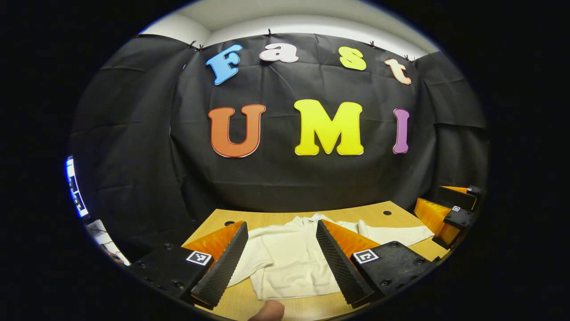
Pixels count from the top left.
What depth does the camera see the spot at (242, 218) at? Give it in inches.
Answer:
25.8
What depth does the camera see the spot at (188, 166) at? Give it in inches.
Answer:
27.1
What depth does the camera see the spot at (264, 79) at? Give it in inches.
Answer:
24.9
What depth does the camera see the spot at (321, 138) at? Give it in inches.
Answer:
25.2
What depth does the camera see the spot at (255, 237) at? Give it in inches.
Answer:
18.5
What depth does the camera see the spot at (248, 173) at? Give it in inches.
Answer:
27.3
